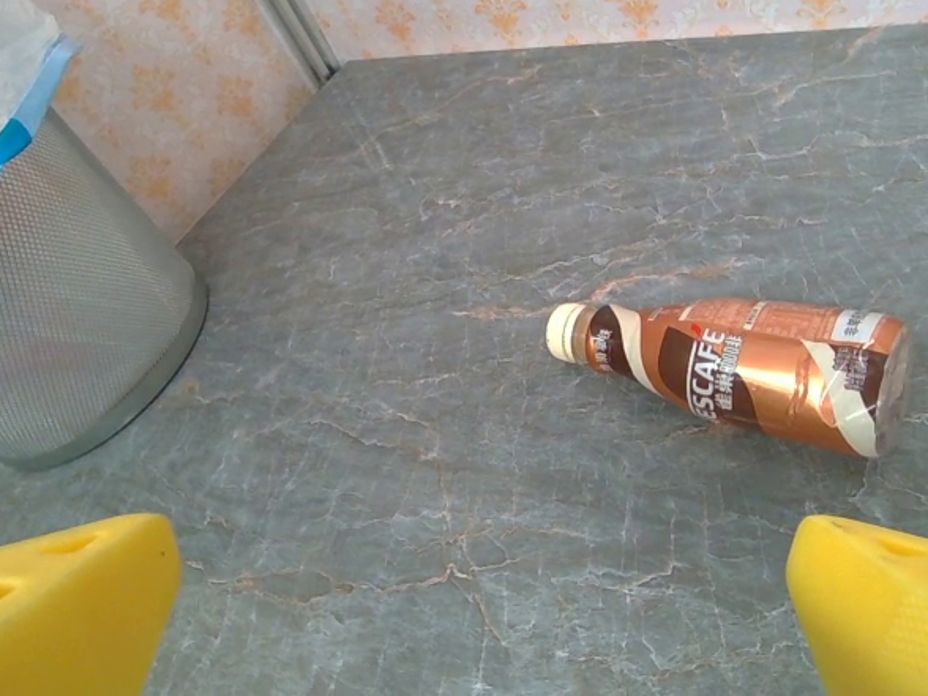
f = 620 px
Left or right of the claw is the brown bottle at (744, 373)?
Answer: right
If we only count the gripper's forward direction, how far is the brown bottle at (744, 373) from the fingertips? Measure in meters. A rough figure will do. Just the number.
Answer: 0.15
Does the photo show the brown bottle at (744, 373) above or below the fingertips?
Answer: above
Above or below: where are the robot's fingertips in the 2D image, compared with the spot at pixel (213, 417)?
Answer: below
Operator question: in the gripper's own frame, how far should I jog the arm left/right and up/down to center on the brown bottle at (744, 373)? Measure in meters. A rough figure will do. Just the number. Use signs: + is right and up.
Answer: [0.11, -0.06]
